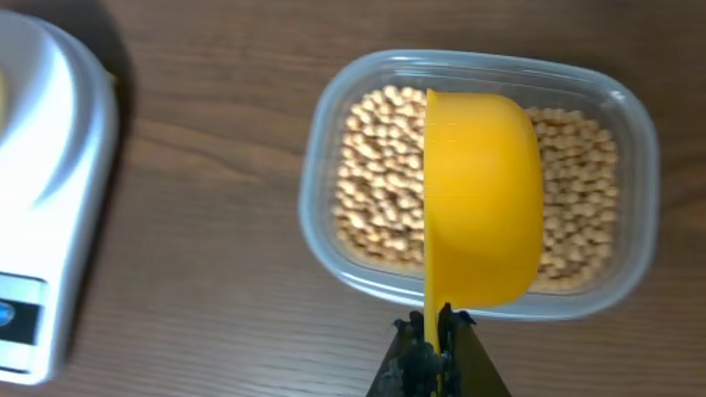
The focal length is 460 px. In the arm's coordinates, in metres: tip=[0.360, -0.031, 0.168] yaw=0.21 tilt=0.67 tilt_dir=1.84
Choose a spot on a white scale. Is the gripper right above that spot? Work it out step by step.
White scale: at (42, 169)
Spot straight below the gripper: (436, 322)
Error right in the picture: about -0.228 m
Error up in the picture: about 0.086 m
Picture right, in the arm's axes = (cos(yaw), sin(yaw)) = (cos(0.21), sin(0.21)) = (0.978, 0.208)
Picture up, in the arm's axes = (-sin(yaw), cos(yaw)) = (-0.208, 0.978)
Move = error right * picture right + error up * picture up = -0.228 * (0.978, 0.208) + 0.086 * (-0.208, 0.978) = (-0.241, 0.037) m
Target = tip + move = (0.360, -0.031) + (-0.241, 0.037) = (0.119, 0.006) m
Length of the move = sqrt((-0.241)^2 + 0.037^2) = 0.244 m
Lined up (within 0.02 m)? 0.244 >= 0.02, so no
